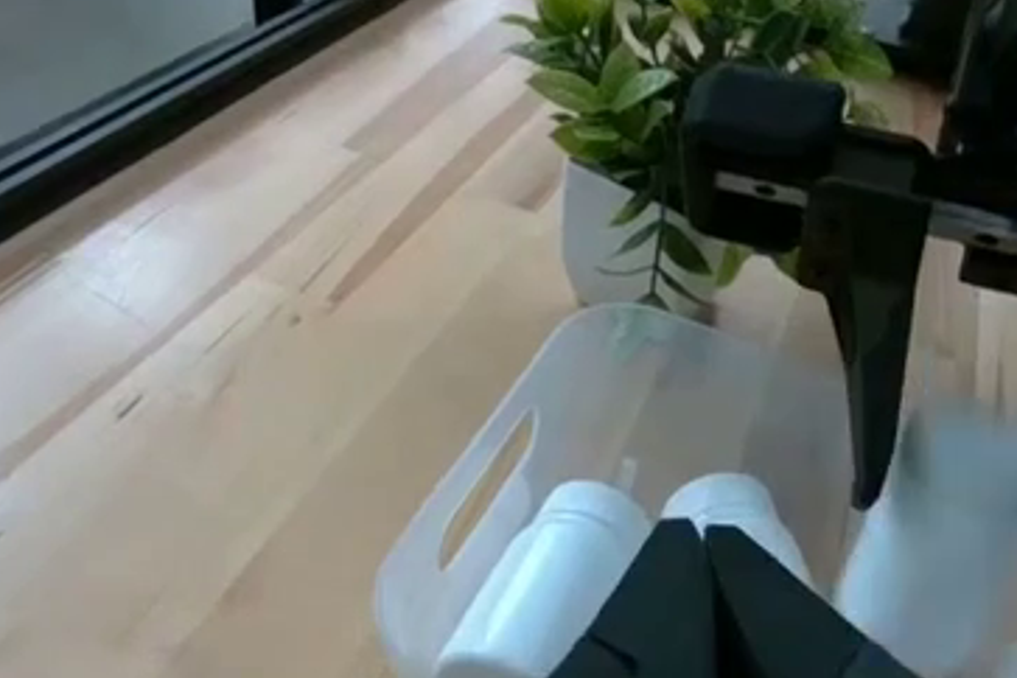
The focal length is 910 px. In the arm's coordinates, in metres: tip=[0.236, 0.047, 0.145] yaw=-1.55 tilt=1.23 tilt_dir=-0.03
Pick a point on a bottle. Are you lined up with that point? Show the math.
Bottle: pixel (937, 550)
Going straight down, the gripper lands: below the picture
Offset right in the picture ≈ 0.085 m
Offset up in the picture ≈ 0.091 m
Picture right, in the arm's axes = (cos(yaw), sin(yaw)) = (cos(-1.55), sin(-1.55)) = (0.021, -1.000)
Picture up, in the arm's axes = (-sin(yaw), cos(yaw)) = (1.000, 0.021)
Move = offset right * picture right + offset up * picture up = 0.085 * (0.021, -1.000) + 0.091 * (1.000, 0.021) = (0.093, -0.083) m
New position = tip + move = (0.236, 0.047) + (0.093, -0.083) = (0.329, -0.036) m
Length of the move = sqrt(0.093^2 + (-0.083)^2) = 0.125 m
Lined up (within 0.02 m)? 0.125 >= 0.02, so no
